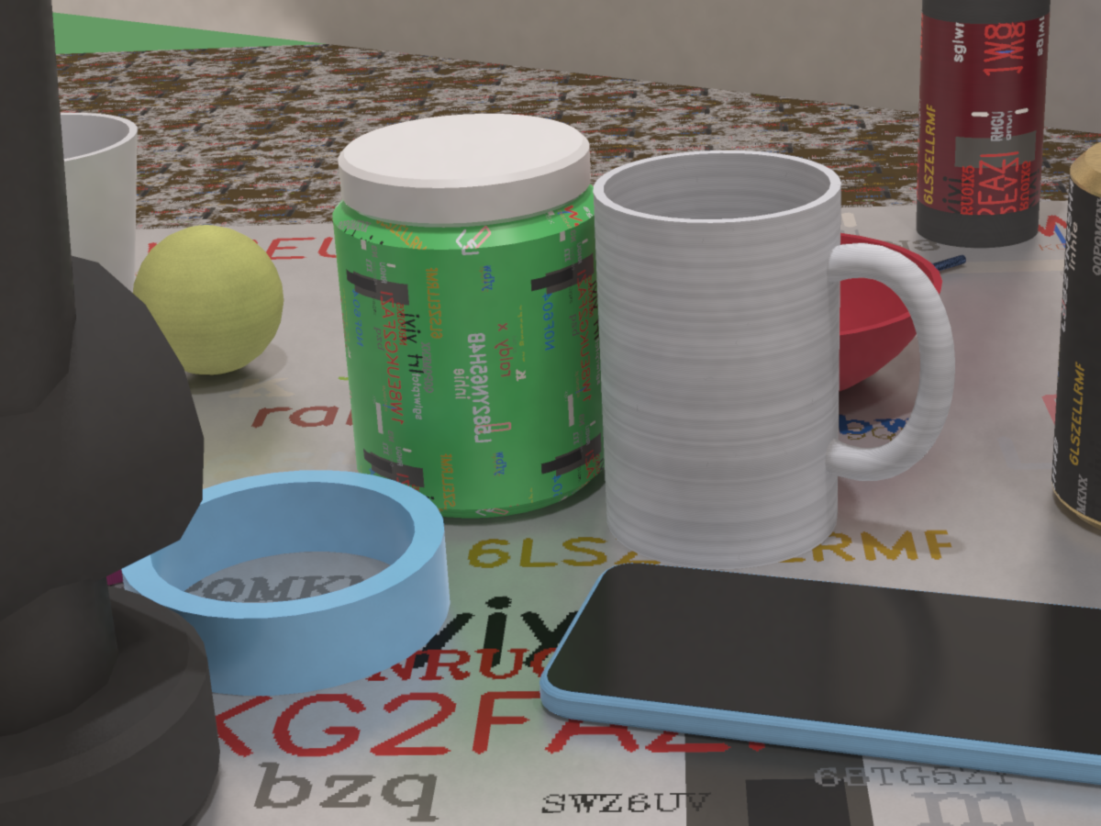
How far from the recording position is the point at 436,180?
57.5cm

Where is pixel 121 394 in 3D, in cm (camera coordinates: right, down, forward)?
(-9.8, -0.4, 44.1)

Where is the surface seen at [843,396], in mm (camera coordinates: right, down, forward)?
(105, -6, 696)

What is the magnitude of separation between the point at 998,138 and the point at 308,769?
45.8 cm

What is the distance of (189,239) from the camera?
0.72 metres

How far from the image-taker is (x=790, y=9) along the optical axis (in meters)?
4.31

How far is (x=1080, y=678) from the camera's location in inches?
19.65

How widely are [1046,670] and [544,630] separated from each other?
13.9 cm

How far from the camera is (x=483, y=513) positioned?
616 millimetres

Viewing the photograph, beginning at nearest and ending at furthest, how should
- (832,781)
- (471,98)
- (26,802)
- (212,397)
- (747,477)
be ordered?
1. (26,802)
2. (832,781)
3. (747,477)
4. (212,397)
5. (471,98)

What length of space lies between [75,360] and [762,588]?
21.1 centimetres

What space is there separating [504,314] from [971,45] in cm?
31.1

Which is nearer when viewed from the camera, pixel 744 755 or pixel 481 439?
pixel 744 755

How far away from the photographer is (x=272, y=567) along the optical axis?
1.953 ft

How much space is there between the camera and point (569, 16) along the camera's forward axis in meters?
4.66

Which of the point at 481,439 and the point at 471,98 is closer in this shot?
the point at 481,439

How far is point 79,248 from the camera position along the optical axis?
74.9 cm
